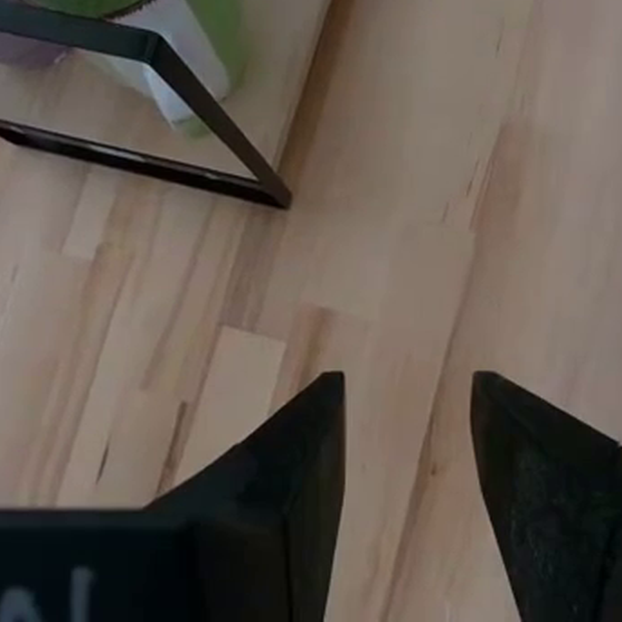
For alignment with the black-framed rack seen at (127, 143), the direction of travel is left.
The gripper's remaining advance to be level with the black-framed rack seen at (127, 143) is 24.6 cm.
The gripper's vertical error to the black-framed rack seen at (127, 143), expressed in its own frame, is 2.7 cm up.
